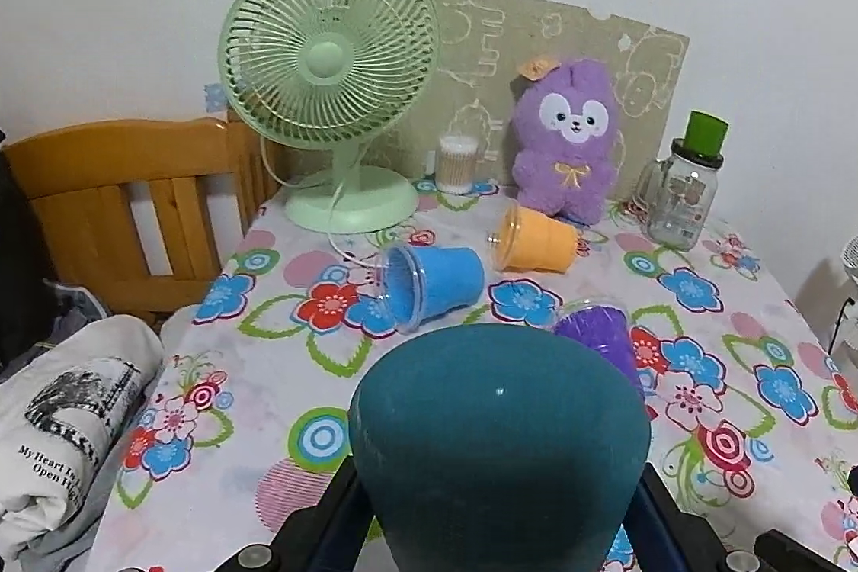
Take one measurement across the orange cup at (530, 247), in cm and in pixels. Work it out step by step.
Physical span ≈ 6.2 cm
Edge pixels: (522, 270), (544, 215)
Apparent span = √((544 - 522)² + (270 - 215)²) = 59 px
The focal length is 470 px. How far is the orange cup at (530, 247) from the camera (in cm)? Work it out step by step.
Distance from the camera = focal length · physical span / apparent span = 470 · 6.2 / 59 = 49.4 cm
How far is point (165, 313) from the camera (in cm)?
71.3
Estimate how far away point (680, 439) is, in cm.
35.7
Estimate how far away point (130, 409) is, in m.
0.44
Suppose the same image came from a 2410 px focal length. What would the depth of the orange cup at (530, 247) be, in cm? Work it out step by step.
Distance from the camera = focal length · physical span / apparent span = 2410 · 6.2 / 59 = 253.3 cm
